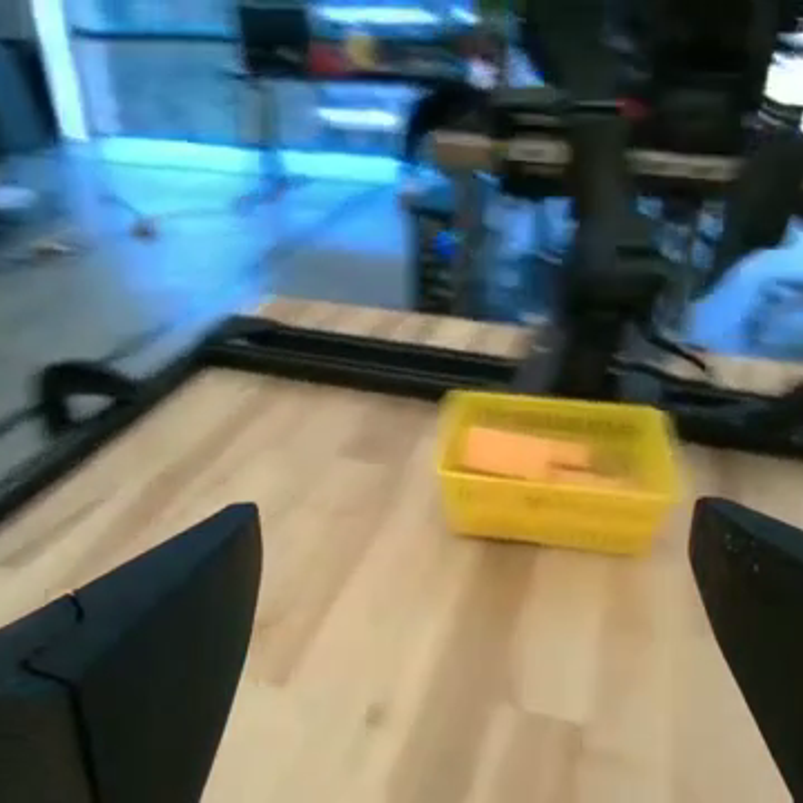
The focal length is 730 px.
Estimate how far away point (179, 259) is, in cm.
354.1
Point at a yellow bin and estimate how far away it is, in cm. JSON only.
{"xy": [603, 520], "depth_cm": 45.4}
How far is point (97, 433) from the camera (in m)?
0.58
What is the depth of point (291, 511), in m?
0.51
